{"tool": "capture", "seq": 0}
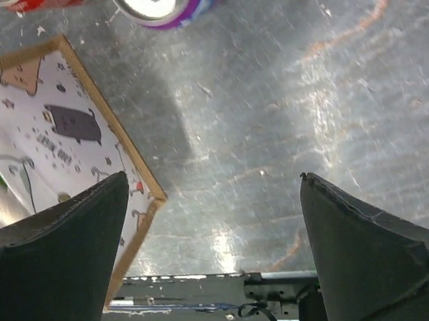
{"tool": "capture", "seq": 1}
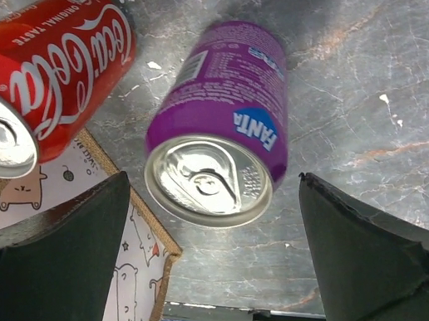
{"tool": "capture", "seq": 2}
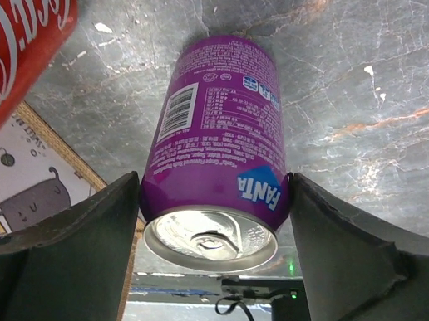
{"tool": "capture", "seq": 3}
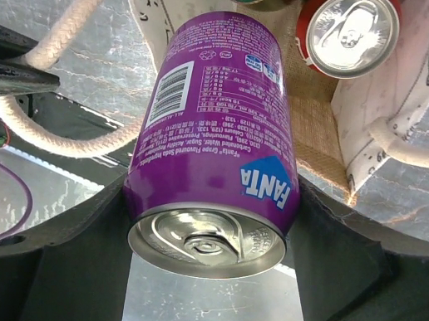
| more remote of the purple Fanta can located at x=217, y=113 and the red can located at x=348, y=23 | red can |
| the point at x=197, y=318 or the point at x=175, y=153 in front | point at x=175, y=153 |
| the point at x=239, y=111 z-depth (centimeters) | 10.9 |
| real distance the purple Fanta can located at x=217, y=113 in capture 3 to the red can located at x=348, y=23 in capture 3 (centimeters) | 13.5 |
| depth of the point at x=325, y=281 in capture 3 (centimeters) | 9.0 |
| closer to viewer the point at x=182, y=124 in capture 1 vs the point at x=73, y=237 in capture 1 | point at x=73, y=237 in capture 1 |
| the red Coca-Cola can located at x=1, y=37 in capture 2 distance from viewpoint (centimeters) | 11.7 |
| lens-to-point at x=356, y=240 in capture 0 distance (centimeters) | 8.8 |
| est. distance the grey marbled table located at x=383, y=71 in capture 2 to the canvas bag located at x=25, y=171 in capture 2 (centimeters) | 25.1 |
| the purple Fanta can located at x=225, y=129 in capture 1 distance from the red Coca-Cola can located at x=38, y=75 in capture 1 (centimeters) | 8.3 |
